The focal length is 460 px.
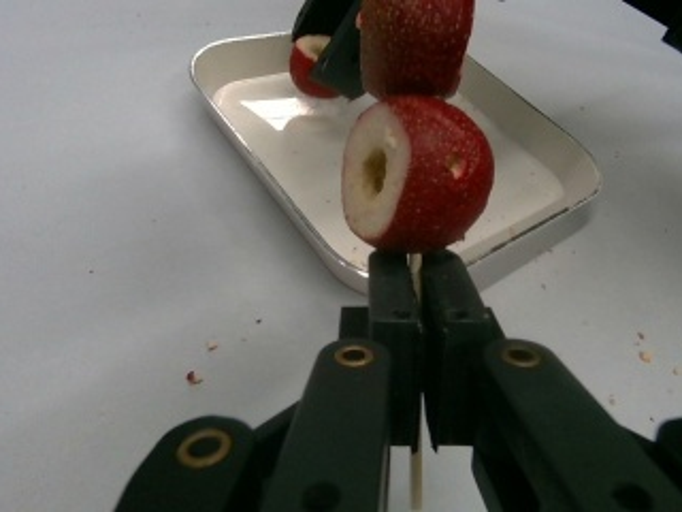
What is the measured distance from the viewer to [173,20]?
0.819 ft

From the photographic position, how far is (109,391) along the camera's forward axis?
0.126 m

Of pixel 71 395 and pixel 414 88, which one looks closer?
pixel 414 88

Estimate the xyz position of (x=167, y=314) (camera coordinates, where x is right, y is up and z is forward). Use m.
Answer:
(-0.053, -0.018, 0.143)

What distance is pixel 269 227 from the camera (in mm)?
172

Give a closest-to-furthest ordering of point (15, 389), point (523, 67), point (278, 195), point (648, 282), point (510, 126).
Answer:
point (15, 389)
point (278, 195)
point (648, 282)
point (510, 126)
point (523, 67)

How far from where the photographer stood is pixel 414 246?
92 millimetres

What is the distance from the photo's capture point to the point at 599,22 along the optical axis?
393mm

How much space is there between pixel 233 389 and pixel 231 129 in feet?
0.312

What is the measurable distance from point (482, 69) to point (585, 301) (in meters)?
0.138

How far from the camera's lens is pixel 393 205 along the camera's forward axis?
8.6cm

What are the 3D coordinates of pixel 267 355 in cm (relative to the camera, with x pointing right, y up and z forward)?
(-2.2, -3.0, 14.1)

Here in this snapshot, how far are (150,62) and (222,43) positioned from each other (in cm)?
4.0

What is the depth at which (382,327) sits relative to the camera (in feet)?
0.247

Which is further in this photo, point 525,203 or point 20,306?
point 525,203

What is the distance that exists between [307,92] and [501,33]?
0.690ft

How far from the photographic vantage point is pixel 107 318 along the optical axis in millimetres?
139

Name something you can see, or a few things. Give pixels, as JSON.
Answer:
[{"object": "thin wooden skewer", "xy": [416, 472]}]
